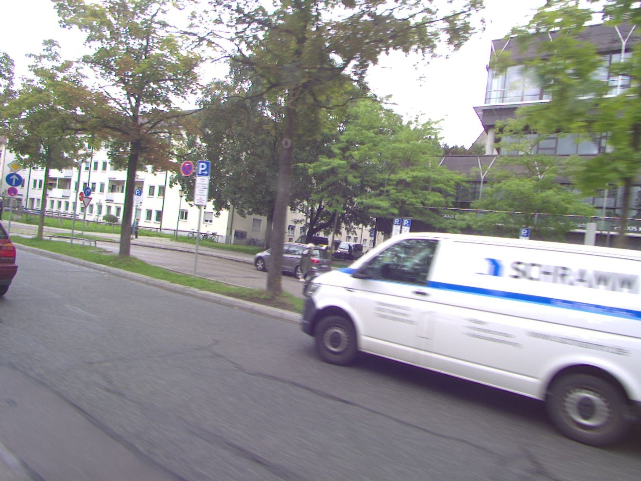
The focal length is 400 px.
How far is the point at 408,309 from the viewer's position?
4810mm

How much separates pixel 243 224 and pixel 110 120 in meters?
31.9

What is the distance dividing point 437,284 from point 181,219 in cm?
4611

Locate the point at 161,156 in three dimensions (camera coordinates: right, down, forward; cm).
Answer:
(-527, -267, 1359)

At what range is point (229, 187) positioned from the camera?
87.0 feet

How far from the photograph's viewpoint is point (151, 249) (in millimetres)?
25017

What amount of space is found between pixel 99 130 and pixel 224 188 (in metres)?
14.3

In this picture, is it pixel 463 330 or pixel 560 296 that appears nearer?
pixel 560 296

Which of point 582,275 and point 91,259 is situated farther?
point 91,259

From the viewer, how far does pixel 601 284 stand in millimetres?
3834

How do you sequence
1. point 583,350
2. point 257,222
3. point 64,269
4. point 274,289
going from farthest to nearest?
point 257,222 > point 64,269 > point 274,289 > point 583,350

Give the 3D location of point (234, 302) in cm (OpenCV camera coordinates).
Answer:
(-200, 138, 930)

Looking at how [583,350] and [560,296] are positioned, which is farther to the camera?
[560,296]

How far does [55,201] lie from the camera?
207ft

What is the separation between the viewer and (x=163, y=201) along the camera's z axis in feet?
161

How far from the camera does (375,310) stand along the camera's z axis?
16.7 ft

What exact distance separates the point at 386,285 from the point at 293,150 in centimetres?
563

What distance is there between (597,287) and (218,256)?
76.3 feet

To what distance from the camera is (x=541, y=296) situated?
4.08 m

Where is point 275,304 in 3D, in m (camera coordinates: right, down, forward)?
(-1.03, 1.41, 9.10)

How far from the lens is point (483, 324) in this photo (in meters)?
4.31

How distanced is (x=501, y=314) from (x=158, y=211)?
50.4 metres

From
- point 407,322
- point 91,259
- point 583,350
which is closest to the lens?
point 583,350
